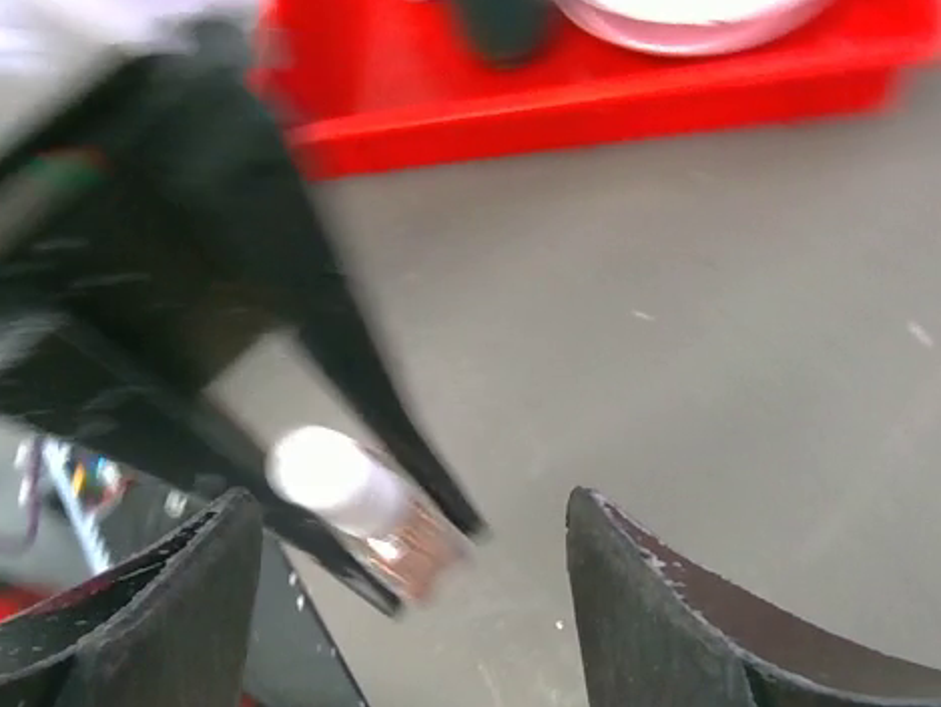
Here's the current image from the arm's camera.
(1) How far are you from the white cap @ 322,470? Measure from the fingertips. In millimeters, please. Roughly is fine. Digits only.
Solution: 19
